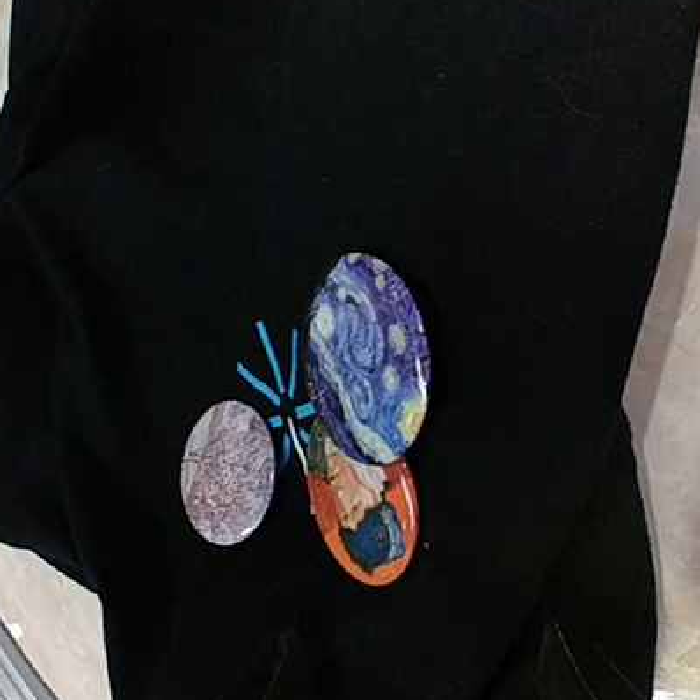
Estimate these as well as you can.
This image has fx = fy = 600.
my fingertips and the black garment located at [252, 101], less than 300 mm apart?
yes
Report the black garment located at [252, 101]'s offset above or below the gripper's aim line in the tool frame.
83 mm up
